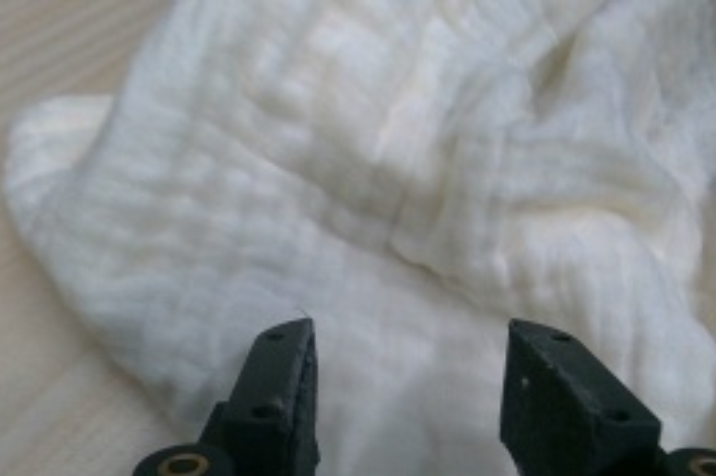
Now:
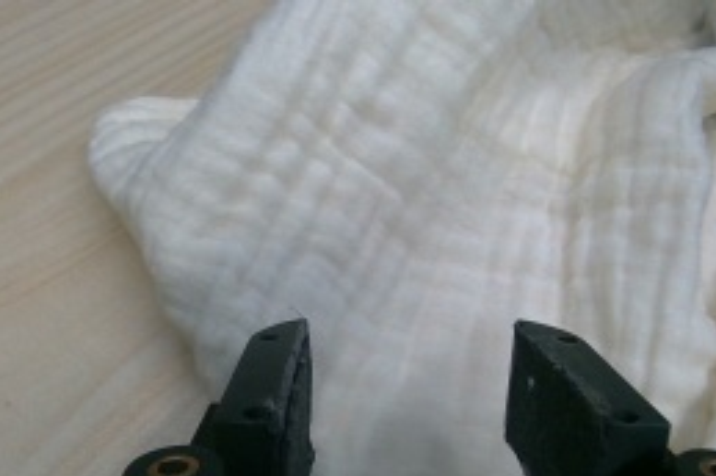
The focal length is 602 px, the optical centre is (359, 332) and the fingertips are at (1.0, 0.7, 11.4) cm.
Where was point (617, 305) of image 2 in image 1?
[593, 315]
